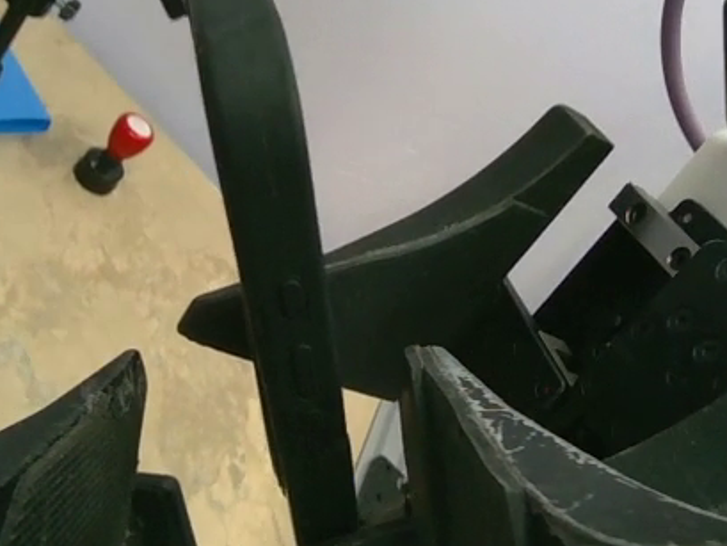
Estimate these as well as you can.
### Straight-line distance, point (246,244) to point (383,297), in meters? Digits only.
0.100

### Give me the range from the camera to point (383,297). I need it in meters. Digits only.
0.207

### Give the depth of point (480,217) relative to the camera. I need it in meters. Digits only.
0.202

